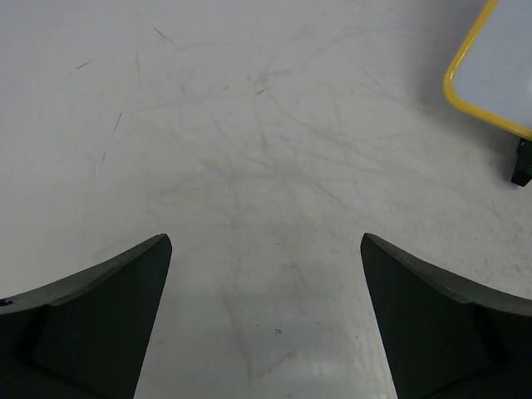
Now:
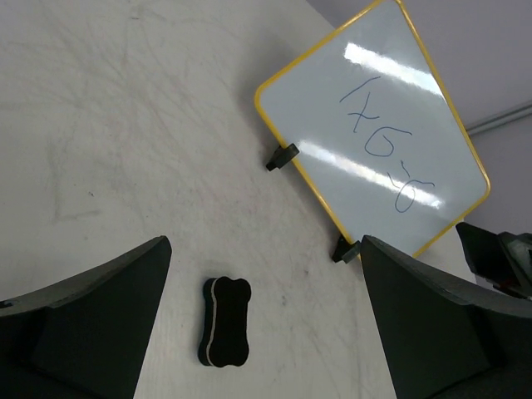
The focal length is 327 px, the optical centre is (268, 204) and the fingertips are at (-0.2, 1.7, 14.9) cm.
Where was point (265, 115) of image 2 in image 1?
[472, 107]
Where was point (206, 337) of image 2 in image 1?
out of view
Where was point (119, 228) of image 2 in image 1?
[325, 367]
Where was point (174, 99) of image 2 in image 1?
[336, 156]
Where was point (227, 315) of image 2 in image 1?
out of view
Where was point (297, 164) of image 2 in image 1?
out of view
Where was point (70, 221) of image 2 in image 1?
[265, 377]
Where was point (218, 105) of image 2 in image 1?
[396, 132]
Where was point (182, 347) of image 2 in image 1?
out of view
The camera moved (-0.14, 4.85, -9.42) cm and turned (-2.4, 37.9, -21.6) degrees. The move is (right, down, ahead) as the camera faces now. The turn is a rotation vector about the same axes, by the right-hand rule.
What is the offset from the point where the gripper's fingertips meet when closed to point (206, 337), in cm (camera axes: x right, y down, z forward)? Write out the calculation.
In image 1: out of view, so can't triangulate
Estimated depth ≈ 26.4 cm
Right of the camera = (x − centre x) × depth ÷ focal length = (206 − 268) × 26.4 ÷ 327 = -5.0 cm
Down from the camera = (y − centre y) × depth ÷ focal length = (337 − 204) × 26.4 ÷ 327 = 10.7 cm
Offset = (right, down, depth) − fingertips = (-5.0, 10.7, 26.4) − (-0.2, 1.7, 14.9) = (-4.8, 9.0, 11.5) cm
Would closing now pinch that exact spot? no
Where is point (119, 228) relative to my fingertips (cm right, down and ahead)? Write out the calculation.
In image 1: (325, 367)
Lens distortion: small
Corrected for the turn = (325, 367) rotated by (2.4, -37.9, 21.6) degrees = (23, 343)
Parallax in y = 343 − 228 = 115 px
Pixels from centre = 343 − 204 = 139 px
Depth = (focal length × move down − pixels from centre × move ahead) ÷ parallax = (327 × 4.85 − 139 × (-9.42)) ÷ 115 = (1585.95 − (-1309.38)) ÷ 115 = 2895.33 ÷ 115 = 25.2 cm
Right of the camera = (x − centre x) × depth ÷ focal length = (119 − 268) × 25.2 ÷ 327 = -11.5 cm
Down from the camera = (y − centre y) × depth ÷ focal length = (228 − 204) × 25.2 ÷ 327 = 1.8 cm
Offset = (right, down, depth) − fingertips = (-11.5, 1.8, 25.2) − (-0.2, 1.7, 14.9) = (-11.3, 0.1, 10.3) cm
Would closing now pinch that exact spot? no
